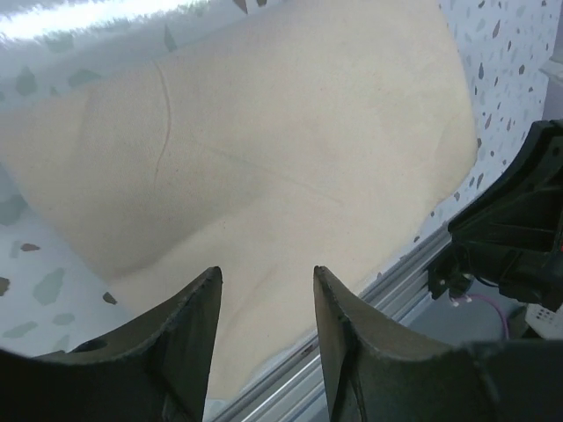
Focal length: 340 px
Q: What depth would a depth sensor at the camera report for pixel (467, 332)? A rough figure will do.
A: Roughly 69 centimeters.
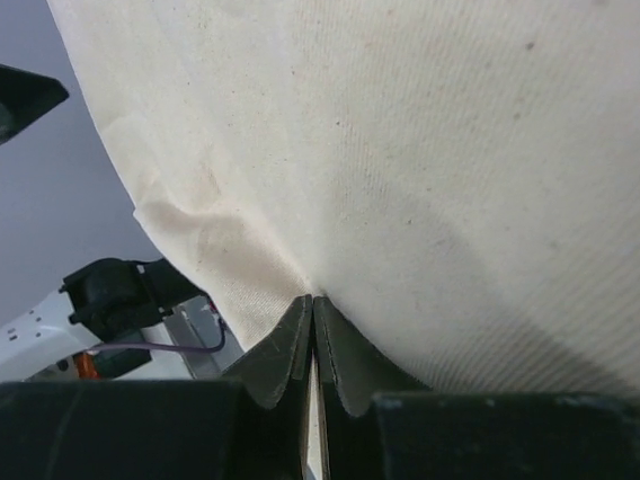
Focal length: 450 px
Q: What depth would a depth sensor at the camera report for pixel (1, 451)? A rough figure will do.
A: Roughly 3 centimeters.
